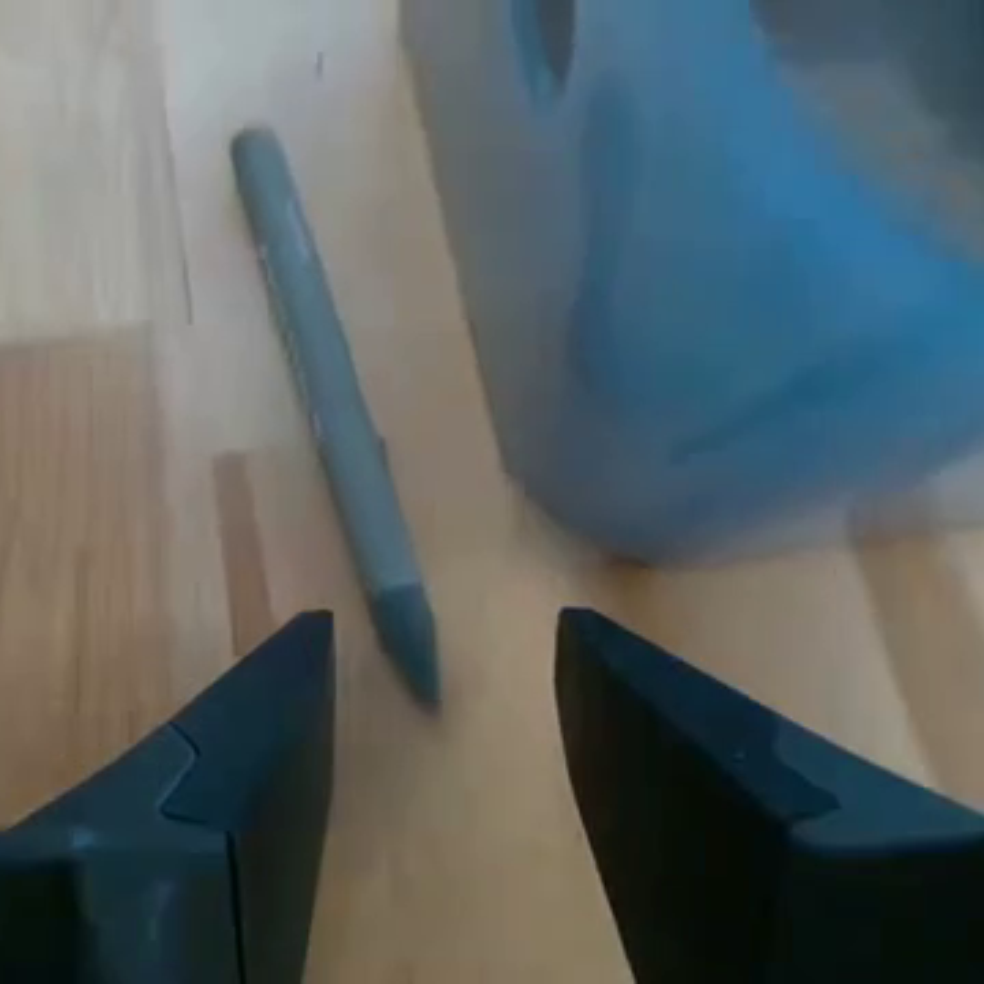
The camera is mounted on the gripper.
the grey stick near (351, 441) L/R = left
